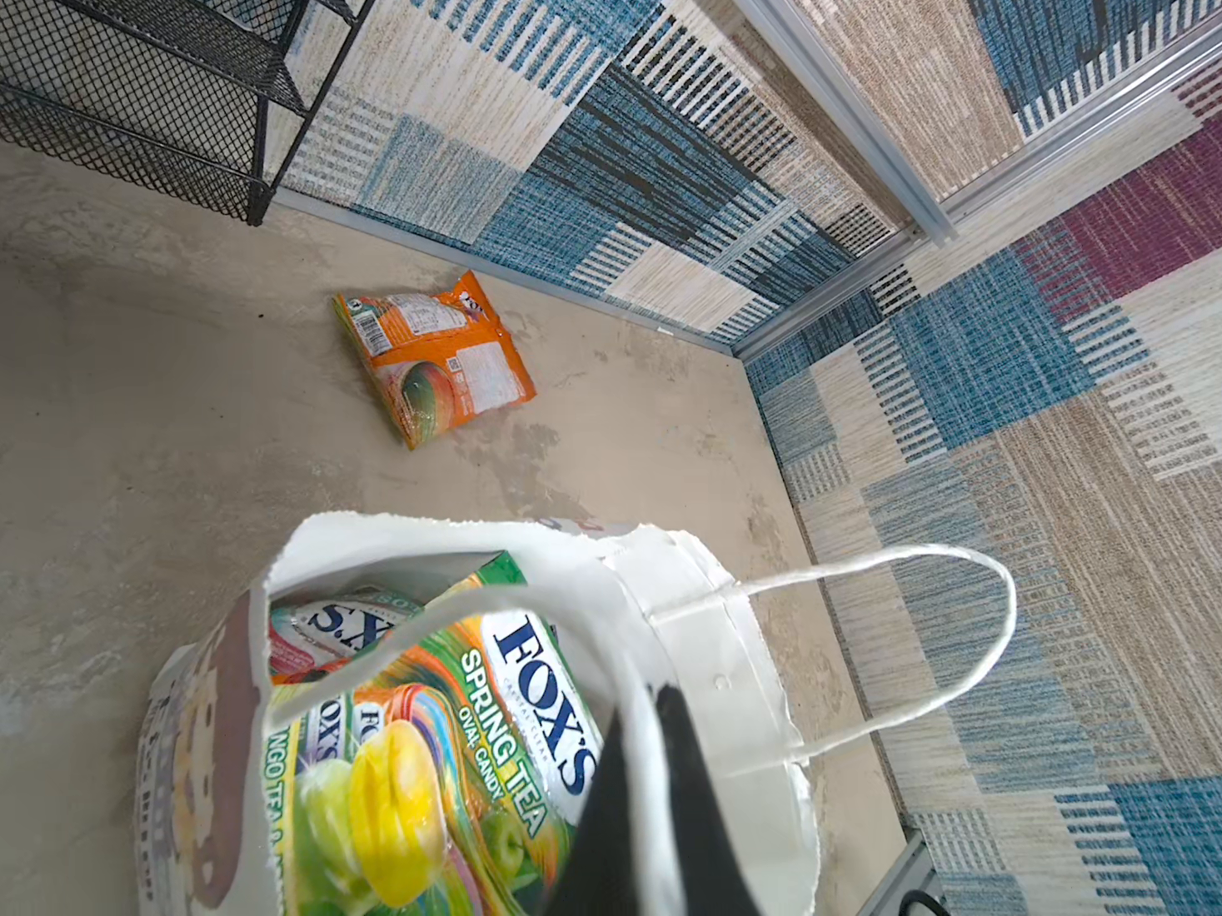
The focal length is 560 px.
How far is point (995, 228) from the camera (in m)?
0.801
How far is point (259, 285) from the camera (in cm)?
44.5
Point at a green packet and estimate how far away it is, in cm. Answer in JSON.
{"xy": [428, 779], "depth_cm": 21.1}
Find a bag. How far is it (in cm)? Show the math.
Position in the image: (434, 345)
Edge pixels: (409, 293), (467, 421)
Size in the image = √((467 − 409)² + (421 − 293)²) = 141 px
Actual size ≈ 11.9 cm
Depth = focal length × actual size ÷ size in the image = 560 × 11.9 ÷ 141 = 47.3 cm
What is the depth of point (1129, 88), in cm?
69.4
